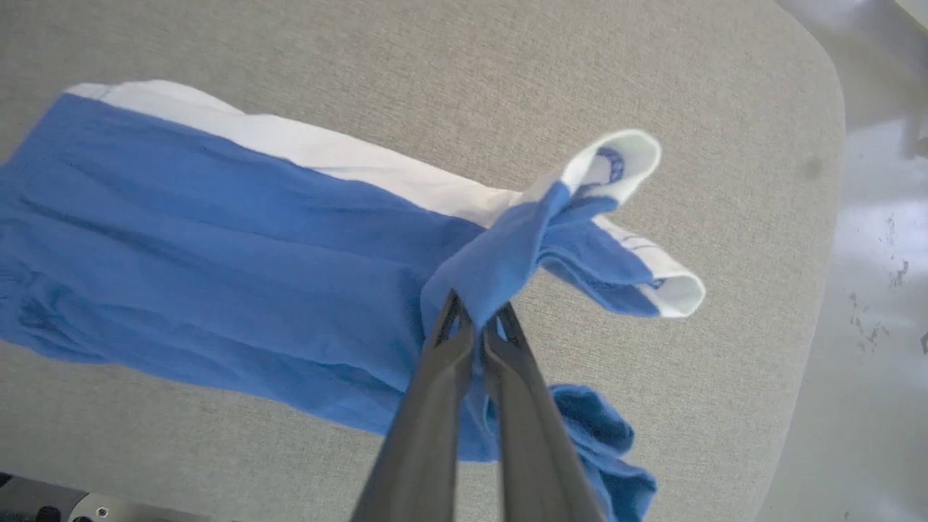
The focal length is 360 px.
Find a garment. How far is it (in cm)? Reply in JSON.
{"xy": [240, 251], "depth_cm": 15.9}
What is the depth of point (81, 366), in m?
0.17
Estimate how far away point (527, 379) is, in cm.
7.2
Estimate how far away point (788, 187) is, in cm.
27.7
